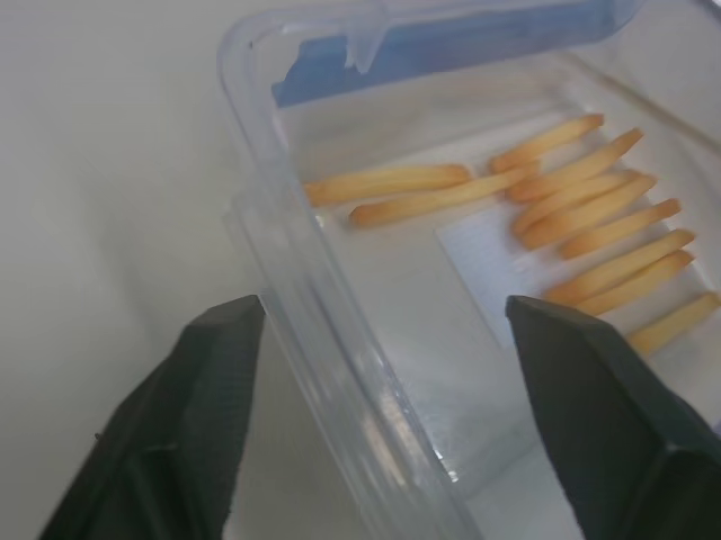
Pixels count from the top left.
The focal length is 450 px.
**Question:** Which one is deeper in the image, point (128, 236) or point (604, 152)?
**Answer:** point (604, 152)

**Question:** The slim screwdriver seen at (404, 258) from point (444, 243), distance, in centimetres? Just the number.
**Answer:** No slim screwdriver in this image.

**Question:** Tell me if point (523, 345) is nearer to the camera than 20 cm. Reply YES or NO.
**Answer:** YES.

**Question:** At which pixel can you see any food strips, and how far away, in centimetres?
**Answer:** (586, 242), 17.4 cm

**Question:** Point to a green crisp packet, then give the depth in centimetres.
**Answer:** Not in the image.

